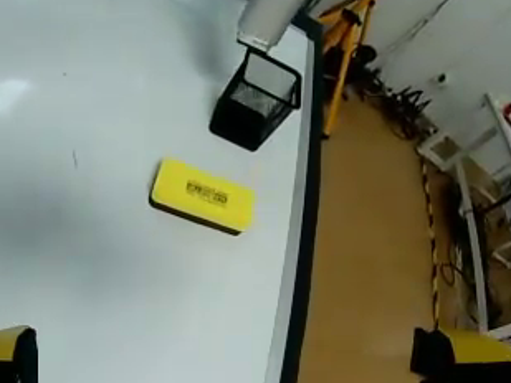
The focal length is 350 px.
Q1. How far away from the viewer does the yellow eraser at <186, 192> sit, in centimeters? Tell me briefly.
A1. Looking through the camera, the yellow eraser at <186, 192> is about 35.1 cm away.

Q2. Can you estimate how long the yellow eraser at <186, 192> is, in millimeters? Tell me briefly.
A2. The object referred to as the yellow eraser at <186, 192> is roughly 108 mm long.

